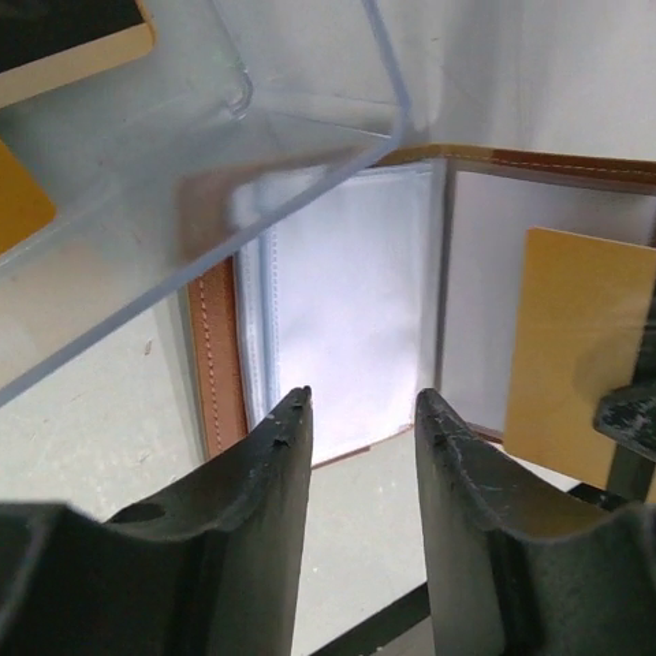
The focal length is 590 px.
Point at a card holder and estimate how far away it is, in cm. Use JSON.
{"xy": [358, 306], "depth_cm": 18.6}
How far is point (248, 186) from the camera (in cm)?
15.6
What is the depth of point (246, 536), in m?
0.07
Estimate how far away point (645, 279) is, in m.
0.15
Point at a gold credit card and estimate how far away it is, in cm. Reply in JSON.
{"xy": [623, 306], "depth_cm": 15.5}
